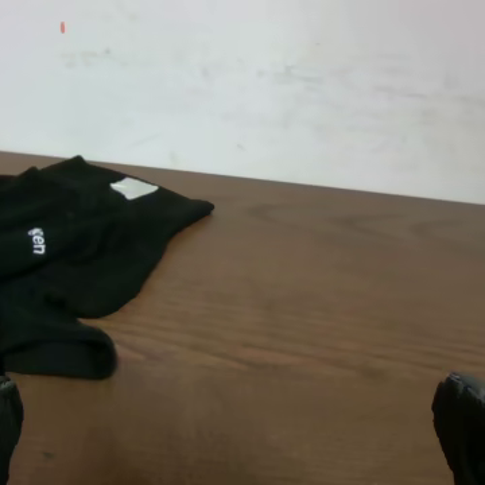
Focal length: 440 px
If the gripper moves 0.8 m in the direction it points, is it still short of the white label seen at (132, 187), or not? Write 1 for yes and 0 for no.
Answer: 0
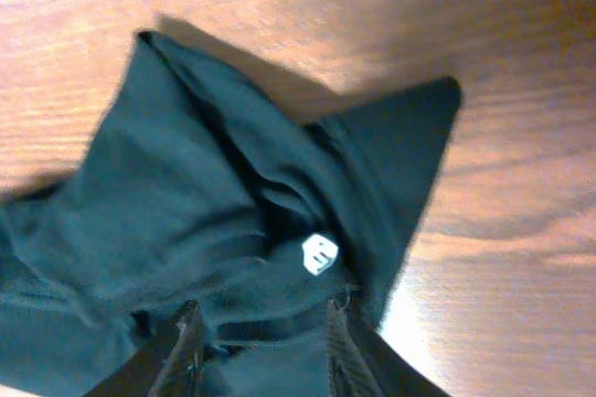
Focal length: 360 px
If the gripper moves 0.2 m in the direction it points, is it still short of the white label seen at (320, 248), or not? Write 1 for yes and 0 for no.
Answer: 0
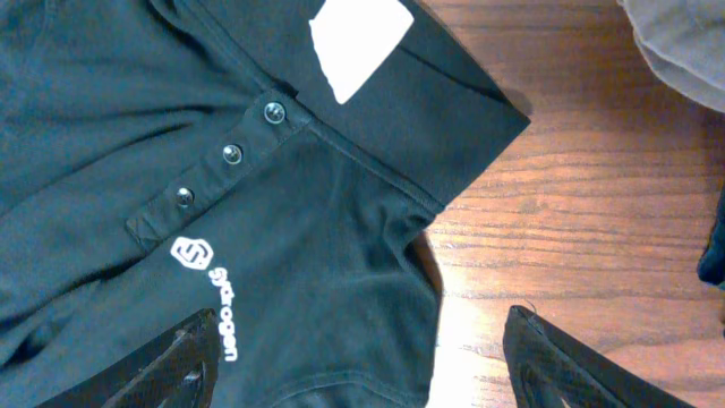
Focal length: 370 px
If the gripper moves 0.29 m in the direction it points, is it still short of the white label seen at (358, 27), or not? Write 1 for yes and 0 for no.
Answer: 0
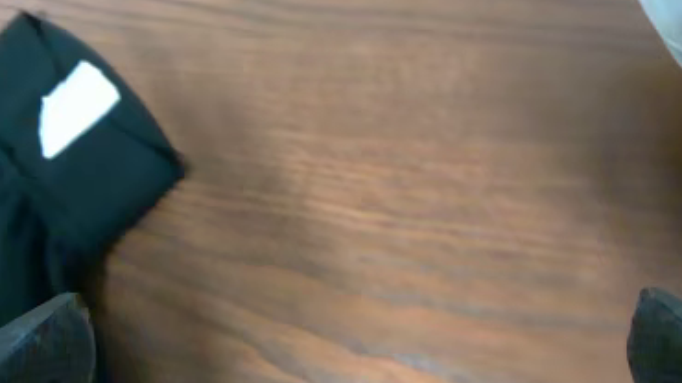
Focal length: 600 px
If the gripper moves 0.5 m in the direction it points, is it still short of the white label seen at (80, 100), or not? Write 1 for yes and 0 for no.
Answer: 0
